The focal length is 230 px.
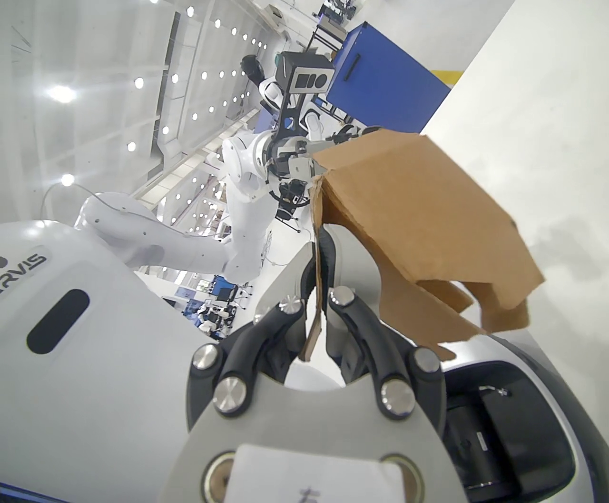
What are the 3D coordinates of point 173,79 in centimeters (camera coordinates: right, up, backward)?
(-303.1, 348.1, -472.3)

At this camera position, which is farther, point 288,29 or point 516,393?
point 288,29

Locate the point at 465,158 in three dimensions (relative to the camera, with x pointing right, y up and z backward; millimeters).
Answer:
(301, 160, -449)

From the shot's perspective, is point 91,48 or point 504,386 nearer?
point 504,386

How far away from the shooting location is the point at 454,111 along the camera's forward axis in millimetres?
529

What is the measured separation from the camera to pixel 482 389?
55.5 centimetres

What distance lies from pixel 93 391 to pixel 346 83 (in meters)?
1.456

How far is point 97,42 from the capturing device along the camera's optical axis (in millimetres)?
3015

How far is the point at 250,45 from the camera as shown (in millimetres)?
5965

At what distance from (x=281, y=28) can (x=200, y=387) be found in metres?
7.718

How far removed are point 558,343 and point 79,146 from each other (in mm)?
5565

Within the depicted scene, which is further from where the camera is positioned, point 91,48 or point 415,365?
point 91,48

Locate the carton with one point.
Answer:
[418,209]

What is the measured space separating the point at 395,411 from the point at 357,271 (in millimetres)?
48

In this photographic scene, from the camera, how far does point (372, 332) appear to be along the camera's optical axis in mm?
71

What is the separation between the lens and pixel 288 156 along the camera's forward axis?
0.282m

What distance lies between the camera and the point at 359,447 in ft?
0.156

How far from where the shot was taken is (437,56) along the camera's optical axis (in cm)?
209.3
